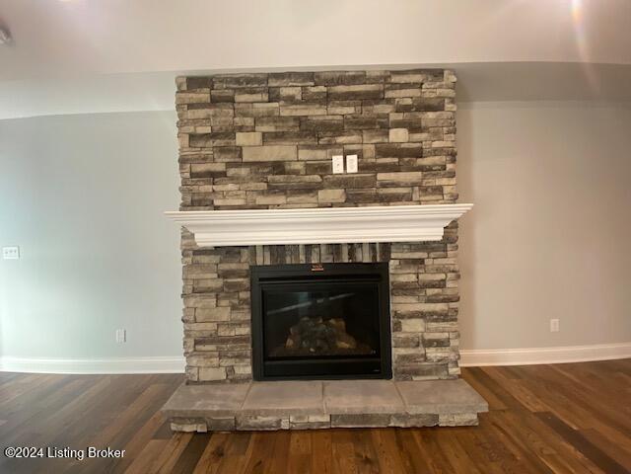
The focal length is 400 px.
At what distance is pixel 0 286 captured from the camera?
3.49m

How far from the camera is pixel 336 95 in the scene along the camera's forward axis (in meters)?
2.69

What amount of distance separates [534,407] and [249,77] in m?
2.89

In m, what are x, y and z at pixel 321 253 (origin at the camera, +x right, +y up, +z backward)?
(0.04, -0.11, -2.73)

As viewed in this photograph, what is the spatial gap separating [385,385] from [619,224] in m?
2.55

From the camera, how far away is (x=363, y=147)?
2.69 meters

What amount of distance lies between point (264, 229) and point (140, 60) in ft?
4.43

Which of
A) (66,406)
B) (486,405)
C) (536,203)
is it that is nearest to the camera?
(486,405)

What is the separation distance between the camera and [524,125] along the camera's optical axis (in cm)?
332

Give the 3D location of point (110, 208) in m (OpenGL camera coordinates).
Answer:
(-1.74, 0.24, -3.37)

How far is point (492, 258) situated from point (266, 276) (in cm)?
191

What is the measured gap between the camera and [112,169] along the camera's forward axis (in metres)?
3.36

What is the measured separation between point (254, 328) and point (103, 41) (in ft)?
6.82

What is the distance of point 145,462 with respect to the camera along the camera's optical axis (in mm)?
2109

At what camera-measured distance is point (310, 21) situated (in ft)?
7.68

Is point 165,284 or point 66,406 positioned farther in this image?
point 165,284

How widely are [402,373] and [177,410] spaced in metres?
1.46

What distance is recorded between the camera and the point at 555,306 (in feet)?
11.1

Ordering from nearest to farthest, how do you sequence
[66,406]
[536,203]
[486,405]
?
1. [486,405]
2. [66,406]
3. [536,203]

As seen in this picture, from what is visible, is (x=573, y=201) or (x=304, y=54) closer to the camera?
(x=304, y=54)

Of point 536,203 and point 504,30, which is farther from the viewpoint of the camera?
point 536,203

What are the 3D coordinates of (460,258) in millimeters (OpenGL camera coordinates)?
(1212, -177, -3307)

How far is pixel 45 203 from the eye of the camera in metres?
3.42
